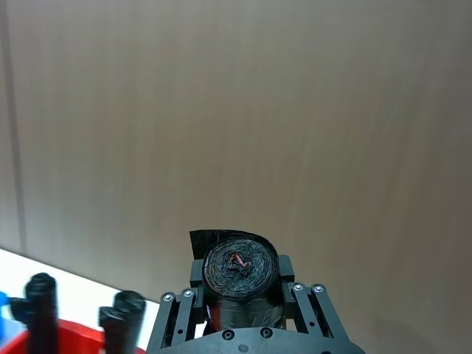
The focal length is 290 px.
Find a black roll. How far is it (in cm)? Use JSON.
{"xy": [241, 283], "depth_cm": 13.7}
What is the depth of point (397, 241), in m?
0.418
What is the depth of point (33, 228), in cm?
62.3
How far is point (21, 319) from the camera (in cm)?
35.9
